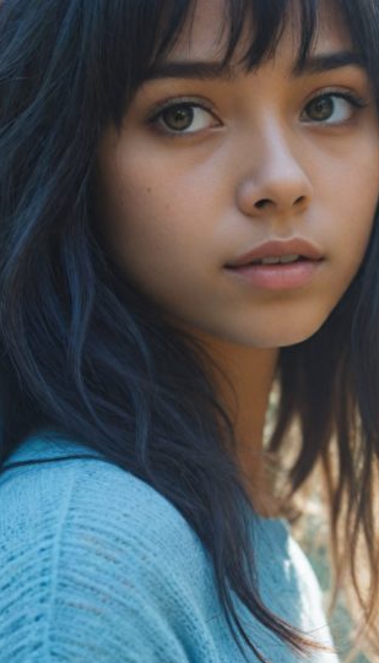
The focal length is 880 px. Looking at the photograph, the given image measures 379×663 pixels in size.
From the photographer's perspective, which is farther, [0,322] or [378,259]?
[378,259]

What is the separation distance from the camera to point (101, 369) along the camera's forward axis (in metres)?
1.17

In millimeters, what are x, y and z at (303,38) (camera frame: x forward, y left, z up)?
(1163, -147, 374)

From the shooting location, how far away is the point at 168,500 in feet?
3.28

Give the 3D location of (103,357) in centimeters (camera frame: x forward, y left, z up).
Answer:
(117, 11, -4)

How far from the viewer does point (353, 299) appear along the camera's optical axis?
151 cm

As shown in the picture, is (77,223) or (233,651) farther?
(77,223)

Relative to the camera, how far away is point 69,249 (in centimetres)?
122

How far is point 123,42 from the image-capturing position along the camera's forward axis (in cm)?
115

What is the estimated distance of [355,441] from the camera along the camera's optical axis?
69.3 inches

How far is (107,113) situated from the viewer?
1192mm

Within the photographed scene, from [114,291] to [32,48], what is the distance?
349 mm

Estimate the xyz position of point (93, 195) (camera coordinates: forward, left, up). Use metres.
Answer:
(1.24, 0.13, 0.19)

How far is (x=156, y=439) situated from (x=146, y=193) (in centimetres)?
33

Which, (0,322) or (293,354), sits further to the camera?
(293,354)

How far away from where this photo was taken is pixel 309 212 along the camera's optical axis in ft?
3.94

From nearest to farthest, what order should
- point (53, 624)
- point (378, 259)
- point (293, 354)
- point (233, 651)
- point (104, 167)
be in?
point (53, 624) < point (233, 651) < point (104, 167) < point (378, 259) < point (293, 354)

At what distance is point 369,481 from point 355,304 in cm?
37

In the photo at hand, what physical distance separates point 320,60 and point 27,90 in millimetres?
406

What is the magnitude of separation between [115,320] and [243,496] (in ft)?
0.98

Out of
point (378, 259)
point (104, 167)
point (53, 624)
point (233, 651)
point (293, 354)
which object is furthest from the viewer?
point (293, 354)

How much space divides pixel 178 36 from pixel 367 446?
0.80m

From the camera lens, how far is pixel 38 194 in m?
1.22
